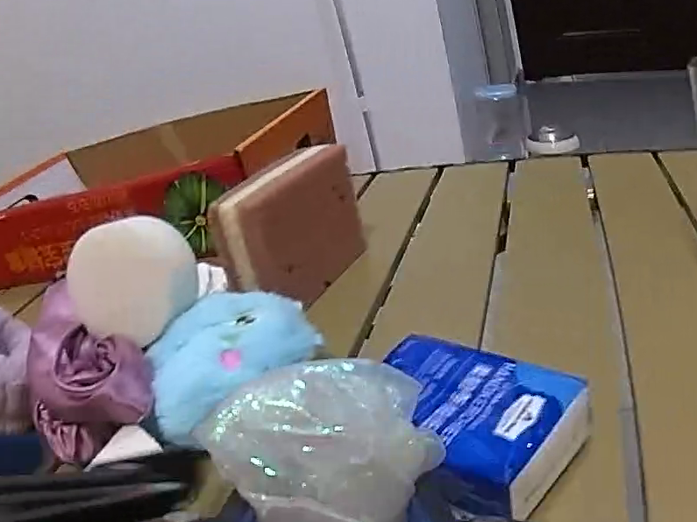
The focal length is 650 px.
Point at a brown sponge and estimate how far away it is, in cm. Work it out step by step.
Pixel: (291, 224)
Edges: (272, 164), (302, 302)
Span in pixels = √((302 - 272)² + (302 - 164)²) = 141 px
Physical span ≈ 7.6 cm
Depth = focal length · physical span / span in pixels = 650 · 7.6 / 141 = 35.0 cm
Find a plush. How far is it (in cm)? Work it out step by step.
Pixel: (230, 356)
Edges: (154, 403), (292, 300)
Span in pixels = √((292 - 154)² + (403 - 300)²) = 172 px
Physical span ≈ 7.1 cm
Depth = focal length · physical span / span in pixels = 650 · 7.1 / 172 = 26.8 cm
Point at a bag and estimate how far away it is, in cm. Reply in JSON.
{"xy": [326, 469], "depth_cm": 12.2}
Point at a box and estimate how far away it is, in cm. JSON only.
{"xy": [24, 238], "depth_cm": 49.3}
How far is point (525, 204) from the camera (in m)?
0.419
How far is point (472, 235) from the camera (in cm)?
39.3
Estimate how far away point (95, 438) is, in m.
0.263
